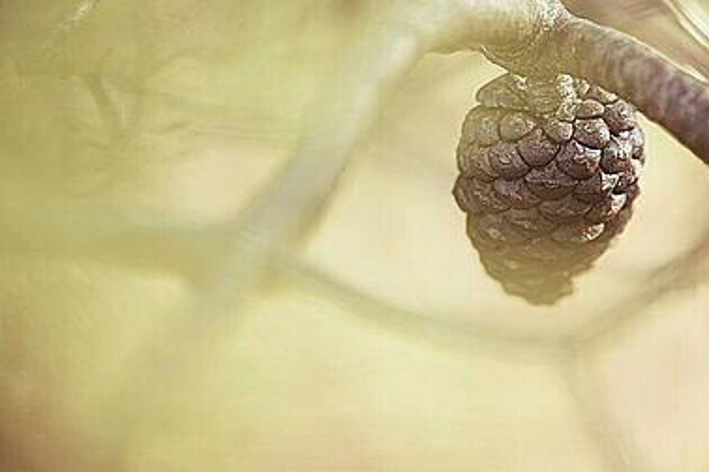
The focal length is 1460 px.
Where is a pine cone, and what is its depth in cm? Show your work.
Pixel: (546, 178)
Opposite edges: (527, 300), (563, 75)
Span in the image = sqrt((563 - 527)**2 + (300 - 75)**2) = 228 px
Real span ~ 5.4 cm
Depth = focal length * real span / span in the image = 1460 * 5.4 / 228 = 34.6 cm
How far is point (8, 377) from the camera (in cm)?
42.1
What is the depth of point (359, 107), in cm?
23.3
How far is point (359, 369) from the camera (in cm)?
45.9
